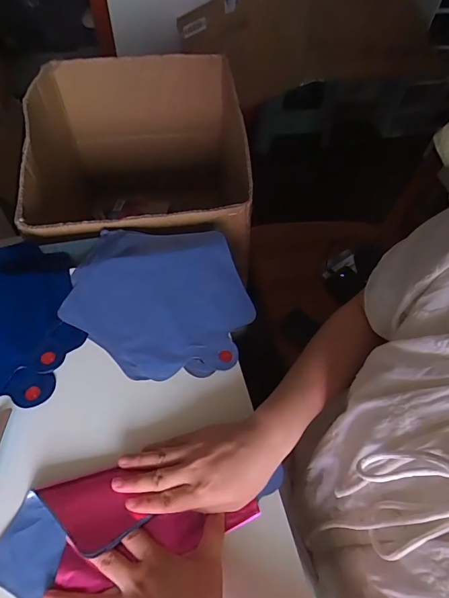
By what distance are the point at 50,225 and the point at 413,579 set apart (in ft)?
1.95

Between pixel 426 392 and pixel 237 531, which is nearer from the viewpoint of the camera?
pixel 426 392

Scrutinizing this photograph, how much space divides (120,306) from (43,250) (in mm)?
165

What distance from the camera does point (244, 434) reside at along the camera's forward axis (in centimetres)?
36.9

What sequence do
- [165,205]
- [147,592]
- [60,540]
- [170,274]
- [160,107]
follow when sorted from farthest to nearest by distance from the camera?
[165,205] > [160,107] > [170,274] > [60,540] > [147,592]

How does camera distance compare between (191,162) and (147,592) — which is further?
(191,162)

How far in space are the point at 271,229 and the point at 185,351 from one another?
0.69 metres

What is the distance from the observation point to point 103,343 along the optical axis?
0.47m

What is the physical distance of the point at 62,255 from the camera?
55.7 centimetres

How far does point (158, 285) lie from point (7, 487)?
0.900 ft

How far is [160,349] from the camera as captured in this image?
46.9cm

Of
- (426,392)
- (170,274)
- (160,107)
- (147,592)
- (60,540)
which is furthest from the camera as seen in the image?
(160,107)

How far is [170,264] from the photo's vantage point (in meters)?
0.54

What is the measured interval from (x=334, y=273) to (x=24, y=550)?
0.84 metres

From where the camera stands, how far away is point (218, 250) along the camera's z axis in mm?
554

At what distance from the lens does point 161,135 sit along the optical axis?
3.416 ft

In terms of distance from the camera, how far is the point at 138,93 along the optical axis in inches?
35.35

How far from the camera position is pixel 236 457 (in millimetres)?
360

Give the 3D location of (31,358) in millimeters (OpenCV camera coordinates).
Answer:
(-222, 69, 452)

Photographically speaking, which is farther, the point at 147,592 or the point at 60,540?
the point at 60,540

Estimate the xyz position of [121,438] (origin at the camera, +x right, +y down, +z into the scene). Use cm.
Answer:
(-10.9, 14.7, 41.2)

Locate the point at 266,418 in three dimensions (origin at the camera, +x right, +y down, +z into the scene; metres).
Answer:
(0.041, 0.116, 0.379)

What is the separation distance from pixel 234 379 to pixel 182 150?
2.757ft
